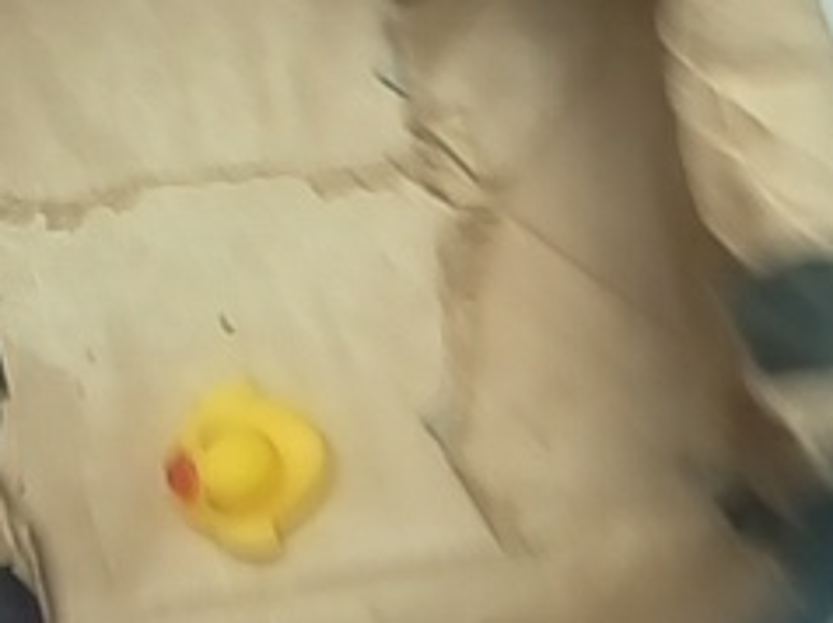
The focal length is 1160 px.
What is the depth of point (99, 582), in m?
0.246
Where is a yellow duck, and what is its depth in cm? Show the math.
Position in the image: (246, 467)
Edge pixels: (183, 431), (310, 512)
Size in pixels = sqrt((310 - 183)^2 + (512 - 431)^2) = 151 px
True size: about 3.2 cm
Depth = focal length * true size / size in pixels = 1160 * 3.2 / 151 = 24.6 cm
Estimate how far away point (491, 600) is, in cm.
24.9
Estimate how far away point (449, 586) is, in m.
0.250
